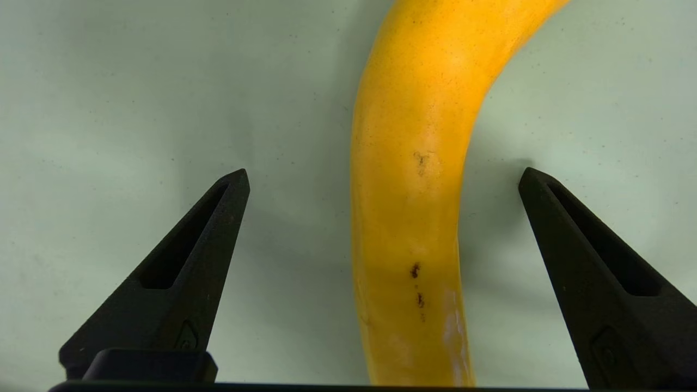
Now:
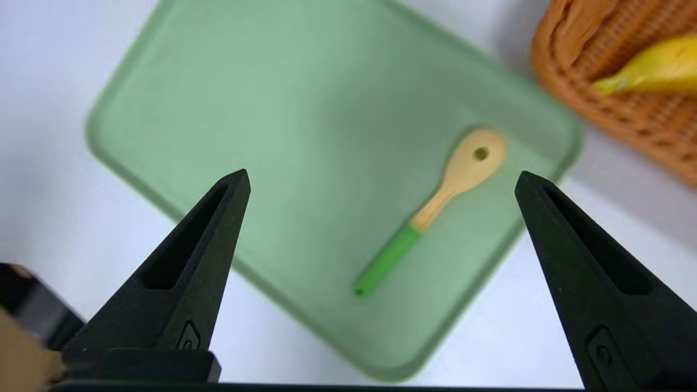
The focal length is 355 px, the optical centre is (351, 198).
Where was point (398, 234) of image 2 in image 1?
out of view
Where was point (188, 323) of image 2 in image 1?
on the gripper
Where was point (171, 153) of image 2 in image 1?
hidden
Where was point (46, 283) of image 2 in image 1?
out of view
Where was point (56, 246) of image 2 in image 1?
out of view
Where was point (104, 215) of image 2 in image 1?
out of view
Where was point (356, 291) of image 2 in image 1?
out of view
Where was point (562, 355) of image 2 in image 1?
out of view
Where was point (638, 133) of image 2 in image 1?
out of view
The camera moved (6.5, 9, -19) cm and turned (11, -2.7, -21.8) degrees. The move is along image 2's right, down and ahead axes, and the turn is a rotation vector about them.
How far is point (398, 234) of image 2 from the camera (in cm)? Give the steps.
Same point in image 1: out of view, so can't triangulate
Depth ≈ 29.0 cm
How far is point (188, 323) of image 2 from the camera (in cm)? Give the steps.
Same point in image 1: it moves with the camera, so can't triangulate
Depth ≈ 7.5 cm
